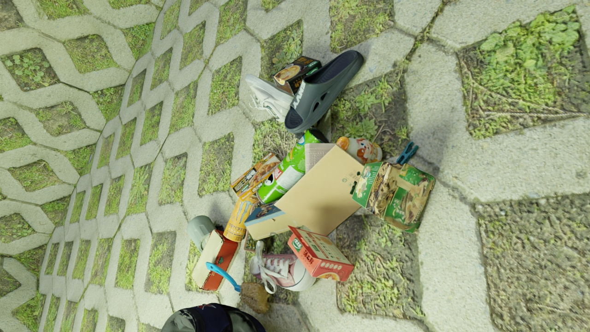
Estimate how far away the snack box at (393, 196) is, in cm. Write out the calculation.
Edge pixels: (360, 177), (425, 206)
Physical span parallel to the image plane ≈ 14.0 cm
Span in the image = √((425 − 360)² + (206 − 177)²) = 71 px
Focal length ≈ 420 px
Depth = focal length × physical span / span in the image = 420 × 14.0 / 71 = 82.8 cm
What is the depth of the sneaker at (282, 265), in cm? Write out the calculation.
Edge pixels: (257, 241), (302, 291)
Physical span parallel to the image plane ≈ 16.2 cm
Span in the image = √((302 − 257)² + (291 − 241)²) = 67 px
Depth = focal length × physical span / span in the image = 420 × 16.2 / 67 = 101.6 cm
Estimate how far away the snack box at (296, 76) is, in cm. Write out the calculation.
Edge pixels: (310, 57), (279, 88)
Physical span parallel to the image plane ≈ 12.1 cm
Span in the image = √((310 − 279)² + (88 − 57)²) = 44 px
Depth = focal length × physical span / span in the image = 420 × 12.1 / 44 = 115.5 cm
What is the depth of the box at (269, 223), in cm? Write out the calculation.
Edge pixels: (253, 239), (301, 225)
Physical span parallel to the image plane ≈ 12.4 cm
Span in the image = √((301 − 253)² + (239 − 225)²) = 50 px
Depth = focal length × physical span / span in the image = 420 × 12.4 / 50 = 104.2 cm
